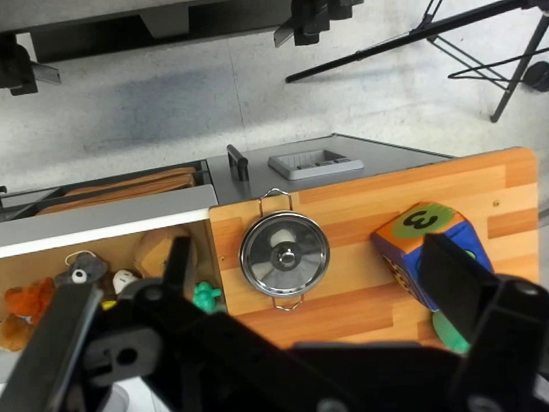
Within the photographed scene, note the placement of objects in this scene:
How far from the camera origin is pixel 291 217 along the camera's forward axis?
0.467 meters

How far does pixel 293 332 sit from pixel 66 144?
0.757 meters

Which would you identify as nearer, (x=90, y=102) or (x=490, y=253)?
(x=490, y=253)

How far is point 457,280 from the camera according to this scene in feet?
0.462

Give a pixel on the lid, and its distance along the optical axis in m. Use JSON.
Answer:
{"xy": [285, 256], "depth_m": 0.478}

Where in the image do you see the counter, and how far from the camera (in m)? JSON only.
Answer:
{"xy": [355, 214], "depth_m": 0.509}

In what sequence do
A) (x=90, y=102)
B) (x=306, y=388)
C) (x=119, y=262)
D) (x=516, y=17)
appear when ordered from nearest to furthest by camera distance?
(x=306, y=388) < (x=119, y=262) < (x=90, y=102) < (x=516, y=17)

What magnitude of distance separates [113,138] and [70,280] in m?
0.547

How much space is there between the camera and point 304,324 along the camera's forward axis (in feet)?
1.739

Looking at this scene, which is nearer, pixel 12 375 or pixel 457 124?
pixel 12 375

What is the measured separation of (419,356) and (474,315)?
4.7 cm

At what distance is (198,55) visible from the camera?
99.4cm

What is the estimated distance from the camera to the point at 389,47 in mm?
871

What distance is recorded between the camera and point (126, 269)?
560mm

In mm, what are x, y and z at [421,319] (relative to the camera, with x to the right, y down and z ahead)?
(186, 144, 553)

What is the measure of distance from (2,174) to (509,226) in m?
1.040

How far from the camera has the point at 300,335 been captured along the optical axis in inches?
20.98

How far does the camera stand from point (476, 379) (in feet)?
0.253

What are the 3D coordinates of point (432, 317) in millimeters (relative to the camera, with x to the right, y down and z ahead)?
(200, 143, 554)
